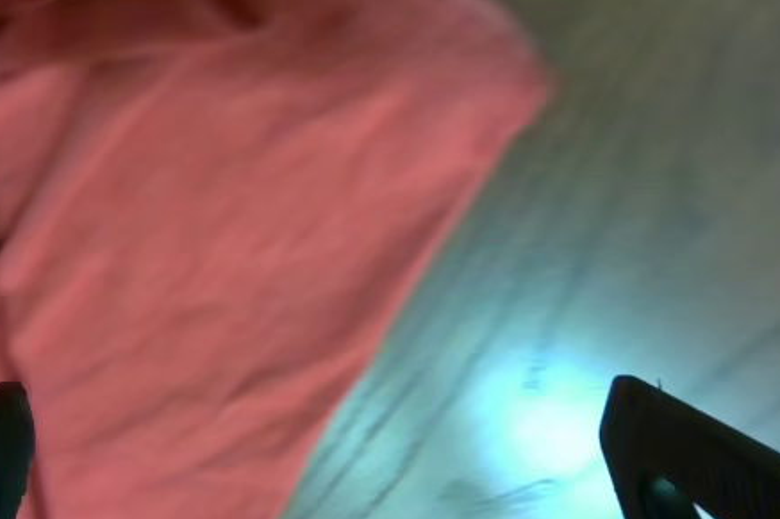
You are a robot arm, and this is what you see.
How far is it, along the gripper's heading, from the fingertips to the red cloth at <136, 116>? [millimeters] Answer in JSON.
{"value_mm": 119}

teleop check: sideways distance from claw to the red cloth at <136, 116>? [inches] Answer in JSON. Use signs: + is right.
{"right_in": -2.4}

